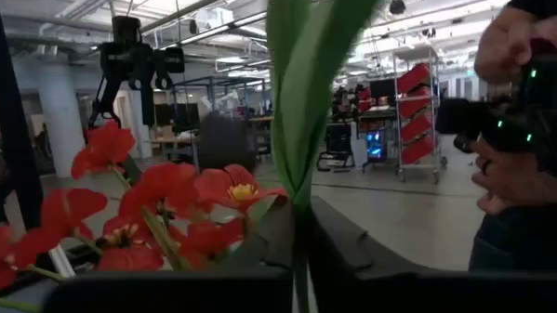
Query: Which is further off, the spot at pixel (74, 128) or the spot at pixel (404, 195)?
Result: spot at pixel (74, 128)
Query: Range to the spot at pixel (445, 238)? Measure in feet. Leave out the unit.
Result: 7.8
Query: Please report the distance between the lens and the spot at pixel (267, 221). Measure in feet. Leave out the unit.
Result: 0.3
Query: Can you tell me whether the spot at pixel (246, 14) or the spot at pixel (25, 299) is closer to the camera?
Result: spot at pixel (25, 299)
Query: The spot at pixel (246, 14) is how far from the spot at pixel (445, 238)? Measure in feet. Leave out the unit.
Result: 13.5
